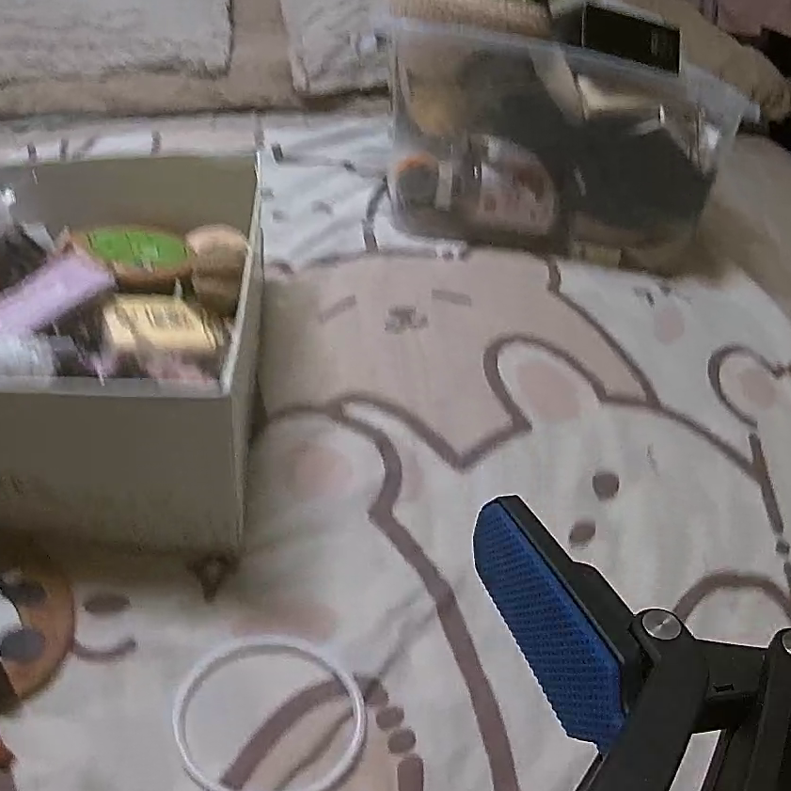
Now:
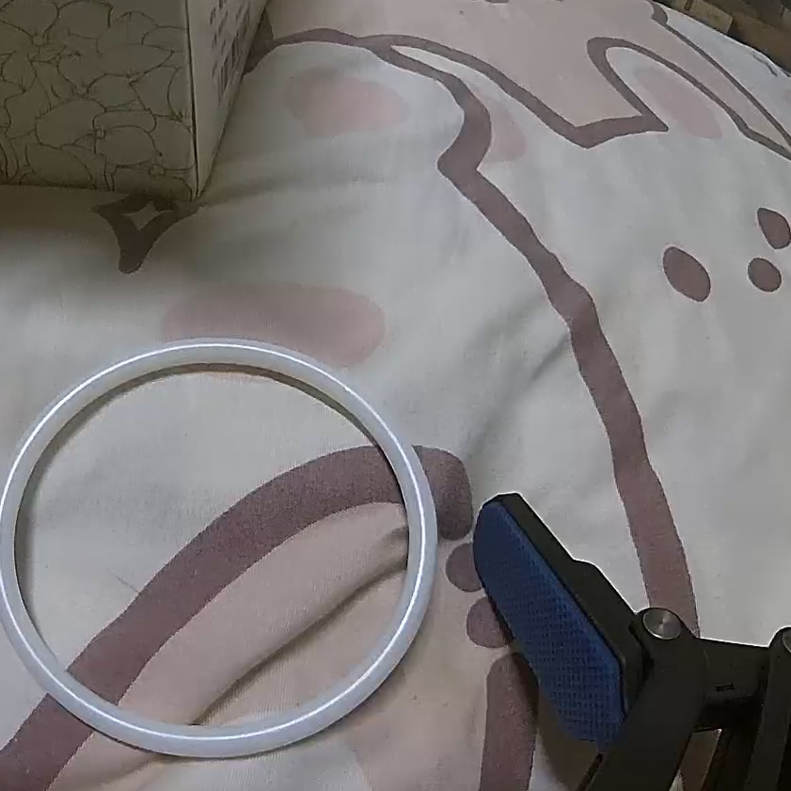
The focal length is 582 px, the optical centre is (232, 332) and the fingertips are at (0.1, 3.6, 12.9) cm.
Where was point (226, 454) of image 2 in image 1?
[271, 685]
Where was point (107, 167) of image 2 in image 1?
[190, 543]
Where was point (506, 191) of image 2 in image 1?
[407, 525]
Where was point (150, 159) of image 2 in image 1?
[214, 541]
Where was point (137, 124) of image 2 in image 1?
[208, 529]
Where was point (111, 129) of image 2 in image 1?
[193, 531]
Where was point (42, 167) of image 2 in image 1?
[151, 542]
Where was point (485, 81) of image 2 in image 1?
[403, 428]
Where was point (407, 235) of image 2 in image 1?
[350, 565]
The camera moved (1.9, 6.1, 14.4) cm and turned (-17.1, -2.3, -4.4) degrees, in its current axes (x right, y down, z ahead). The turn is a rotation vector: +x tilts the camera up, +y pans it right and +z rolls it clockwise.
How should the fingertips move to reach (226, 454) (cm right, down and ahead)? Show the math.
In image 1: (271, 685)
Lens distortion: too large to triangulate
Depth by eye ≈ 10.9 cm
Right of the camera = (x − centre x) × depth ÷ focal length = (226 − 232) × 10.9 ÷ 582 = -0.1 cm
Down from the camera = (y − centre y) × depth ÷ focal length = (454 − 332) × 10.9 ÷ 582 = 2.3 cm
From the fingertips = (right, down, depth) − fingertips = (-0.1, 2.3, 10.9) − (0.1, 3.6, 12.9) = (-0.2, -1.3, -2.0) cm
Between the fingers? no
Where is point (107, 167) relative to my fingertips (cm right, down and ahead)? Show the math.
In image 1: (190, 543)
Lens distortion: too large to triangulate
Depth by eye ≈ 14.6 cm
Right of the camera ≈ -3.3 cm
Down from the camera ≈ -4.3 cm
From the fingertips = (right, down, depth) − fingertips = (-3.3, -4.3, 14.6) − (0.1, 3.6, 12.9) = (-3.4, -7.9, 1.7) cm
Between the fingers? no
